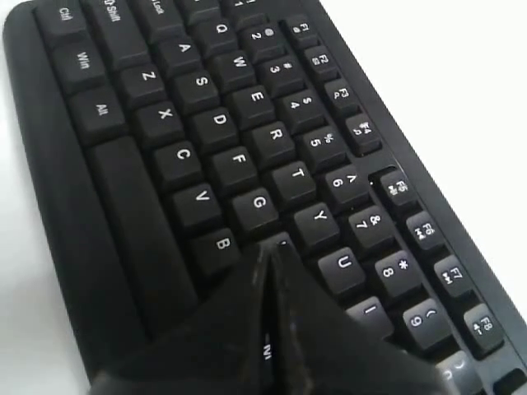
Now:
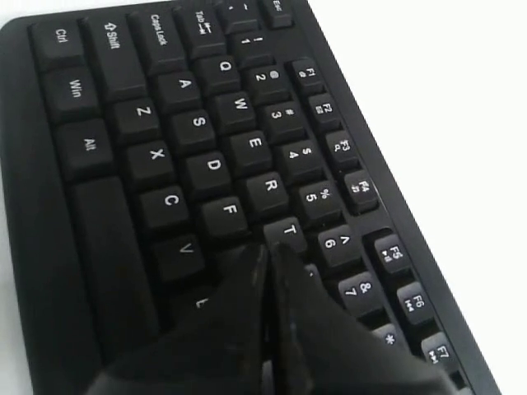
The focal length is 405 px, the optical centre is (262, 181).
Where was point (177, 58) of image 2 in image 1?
[175, 24]
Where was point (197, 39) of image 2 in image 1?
[192, 6]
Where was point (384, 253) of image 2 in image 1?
[391, 187]
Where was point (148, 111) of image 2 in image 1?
[153, 75]
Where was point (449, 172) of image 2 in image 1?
[449, 114]
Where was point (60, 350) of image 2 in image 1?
[95, 295]
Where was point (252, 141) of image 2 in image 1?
[254, 96]
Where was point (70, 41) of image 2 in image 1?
[73, 18]
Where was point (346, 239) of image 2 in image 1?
[352, 177]
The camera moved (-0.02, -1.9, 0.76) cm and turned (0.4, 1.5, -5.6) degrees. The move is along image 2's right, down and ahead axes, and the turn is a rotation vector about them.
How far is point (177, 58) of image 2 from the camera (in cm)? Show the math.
Match in image 1: (175, 24)
Lens distortion: small
With the camera's turn undone = (175, 24) rotated by (-0.4, -1.5, 5.6) degrees = (180, 18)
Disparity in y = 18 - 58 = -40 px
Pixels from centre = 18 - 181 = -163 px
Depth = (focal length * move down - pixels from centre * move ahead) / disparity = (405 * (-1.9) - (-163) * 0.76) / (-40) = (-769.5 - (-123.88)) / (-40) = -645.62 / (-40) = 16.1 cm
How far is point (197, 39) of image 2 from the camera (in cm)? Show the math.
Match in image 1: (192, 6)
Lens distortion: small
With the camera's turn undone = (192, 6) rotated by (-0.4, -1.5, 5.6) degrees = (199, 2)
Disparity in y = 2 - 39 = -37 px
Pixels from centre = 2 - 181 = -179 px
Depth = (focal length * move down - pixels from centre * move ahead) / disparity = (405 * (-1.9) - (-179) * 0.76) / (-37) = (-769.5 - (-136.04)) / (-37) = -633.46 / (-37) = 17.1 cm
